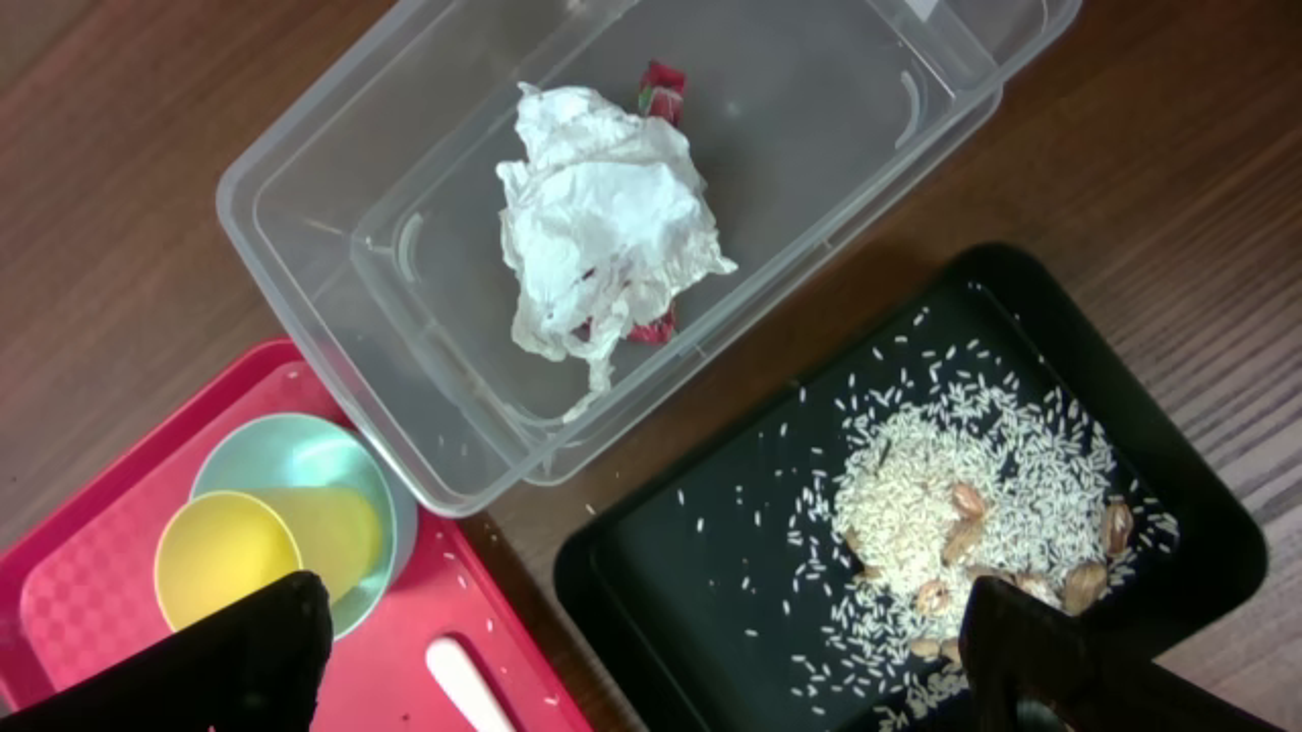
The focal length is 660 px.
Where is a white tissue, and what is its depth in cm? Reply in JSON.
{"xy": [607, 216], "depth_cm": 31.2}
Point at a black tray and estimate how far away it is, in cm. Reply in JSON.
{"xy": [662, 608], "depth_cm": 34.9}
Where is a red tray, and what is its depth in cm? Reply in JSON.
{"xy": [78, 611], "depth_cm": 40.2}
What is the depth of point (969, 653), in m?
0.093
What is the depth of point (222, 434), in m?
0.389
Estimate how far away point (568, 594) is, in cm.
34.3
